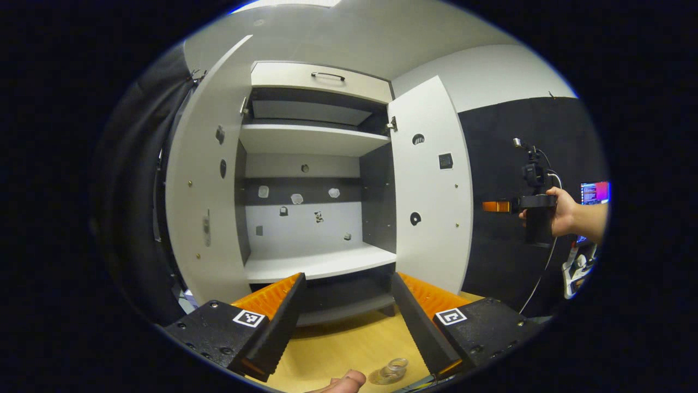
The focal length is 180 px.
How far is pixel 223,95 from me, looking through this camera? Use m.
0.172 m

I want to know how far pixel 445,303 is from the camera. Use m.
0.081 m

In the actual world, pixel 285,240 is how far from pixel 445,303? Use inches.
24.6 in

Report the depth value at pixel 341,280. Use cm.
69.4 cm

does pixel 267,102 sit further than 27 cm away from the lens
Yep

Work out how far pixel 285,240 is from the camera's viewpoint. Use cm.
61.8 cm

